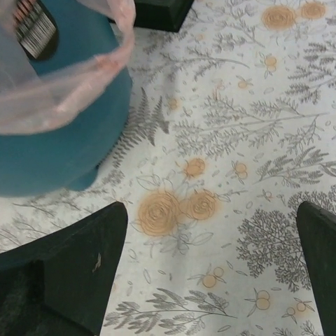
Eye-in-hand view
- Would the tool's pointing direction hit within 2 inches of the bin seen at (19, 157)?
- no
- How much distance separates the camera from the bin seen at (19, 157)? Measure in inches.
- 8.4 inches
